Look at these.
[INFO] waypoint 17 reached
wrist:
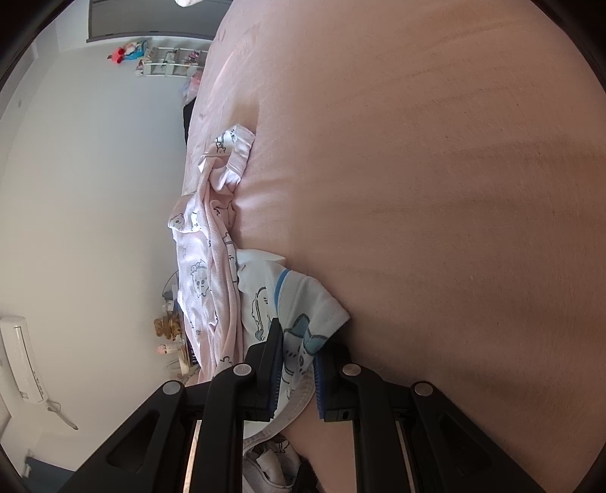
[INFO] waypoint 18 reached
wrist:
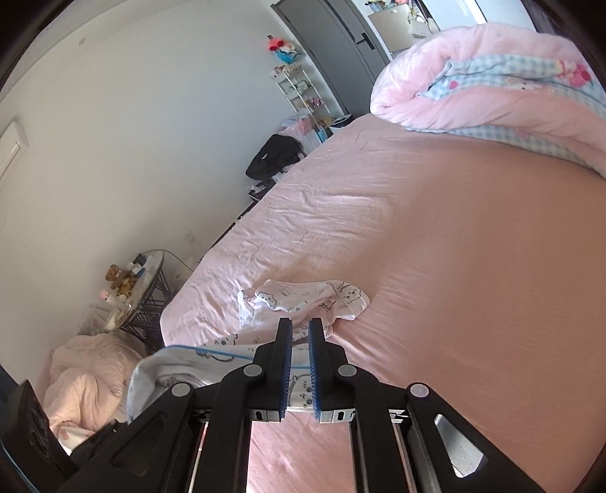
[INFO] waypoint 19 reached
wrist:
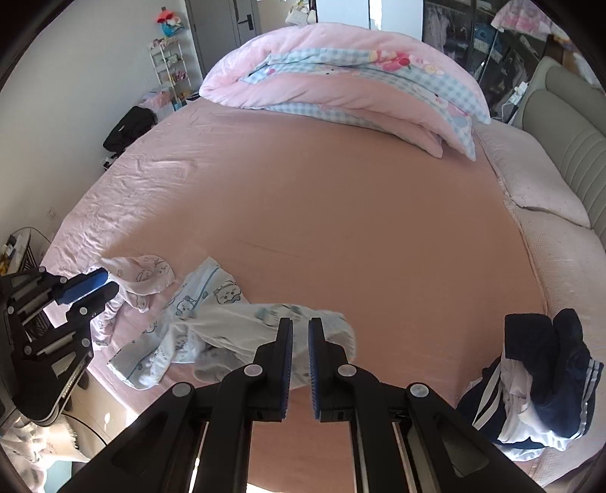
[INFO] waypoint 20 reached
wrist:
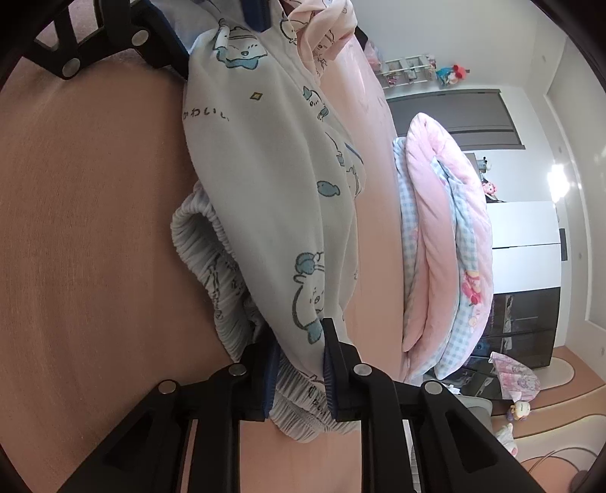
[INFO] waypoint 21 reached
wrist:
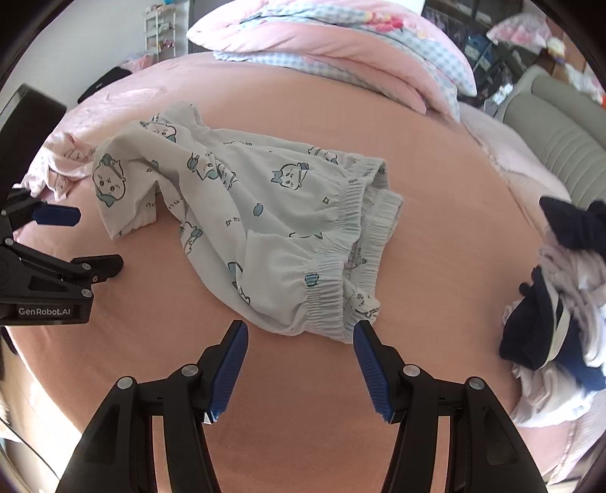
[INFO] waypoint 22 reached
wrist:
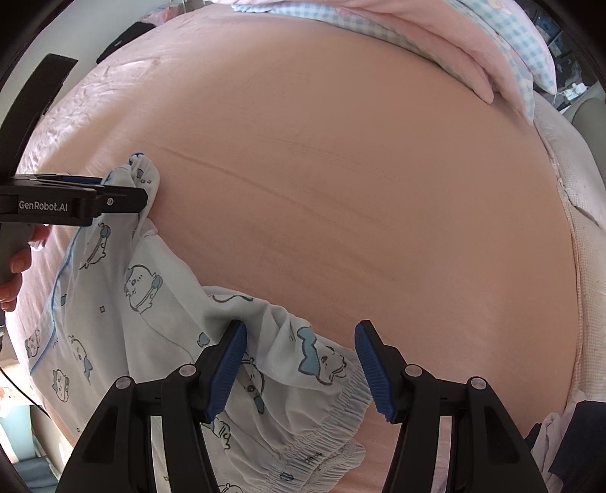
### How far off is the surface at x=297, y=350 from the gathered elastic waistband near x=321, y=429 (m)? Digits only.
0.05

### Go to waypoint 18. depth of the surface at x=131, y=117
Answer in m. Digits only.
1.32

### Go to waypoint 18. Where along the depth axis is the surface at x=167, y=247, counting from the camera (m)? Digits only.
1.90

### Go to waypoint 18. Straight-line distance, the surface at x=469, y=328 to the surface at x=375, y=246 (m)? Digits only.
0.24

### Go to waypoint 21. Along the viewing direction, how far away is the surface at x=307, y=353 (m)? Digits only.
0.18

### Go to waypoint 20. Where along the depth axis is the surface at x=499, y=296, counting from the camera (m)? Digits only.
1.53

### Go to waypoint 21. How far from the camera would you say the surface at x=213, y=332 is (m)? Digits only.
0.17

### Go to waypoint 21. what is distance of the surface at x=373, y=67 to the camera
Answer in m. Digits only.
0.43

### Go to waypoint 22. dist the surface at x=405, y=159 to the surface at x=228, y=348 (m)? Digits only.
0.23

